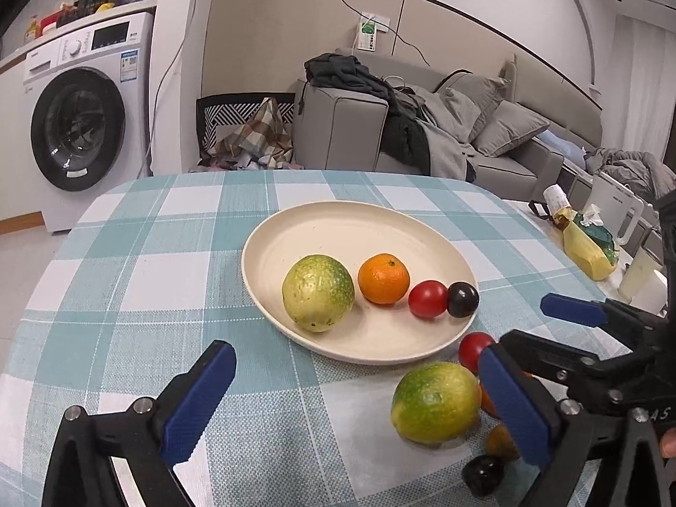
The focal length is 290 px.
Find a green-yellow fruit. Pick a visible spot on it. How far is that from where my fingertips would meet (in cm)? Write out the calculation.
Where the fingertips would meet: at (356, 335), depth ≈ 13.1 cm
Green-yellow fruit: at (318, 287), depth ≈ 17.1 cm
Ahead = object depth - fingertip depth = 17.1 - 13.1 = 4.0 cm
Right of the fingertips ≈ -2.2 cm
Down from the fingertips ≈ -1.8 cm
Straight-line distance = √(ahead² + right² + down²) = √(4.0² + (-2.2)² + (-1.8)²) = 4.9 cm
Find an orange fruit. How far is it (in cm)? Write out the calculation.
Location: (384, 276)
Opposite edges: (372, 257), (395, 303)
Apparent size = √((395 - 372)² + (303 - 257)²) = 51 px
Actual size ≈ 3.9 cm
Distance = focal length · actual size / apparent size = 290 · 3.9 / 51 = 22.2 cm
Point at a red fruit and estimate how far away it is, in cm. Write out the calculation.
Location: (429, 296)
Opposite edges: (408, 296), (447, 301)
Apparent size = √((447 - 408)² + (301 - 296)²) = 39 px
Actual size ≈ 3.0 cm
Distance = focal length · actual size / apparent size = 290 · 3.0 / 39 = 22.3 cm
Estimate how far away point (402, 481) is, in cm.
12.6
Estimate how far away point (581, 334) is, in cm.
24.3
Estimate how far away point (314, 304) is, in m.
0.170
